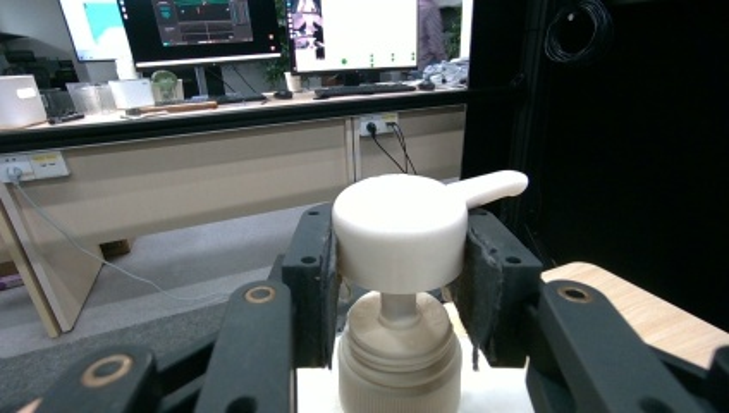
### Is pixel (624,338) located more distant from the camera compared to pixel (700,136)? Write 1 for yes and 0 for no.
0

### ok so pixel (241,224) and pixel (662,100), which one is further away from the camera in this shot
pixel (241,224)

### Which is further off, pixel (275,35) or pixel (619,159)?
pixel (275,35)

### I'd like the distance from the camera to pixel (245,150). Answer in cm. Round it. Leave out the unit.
144

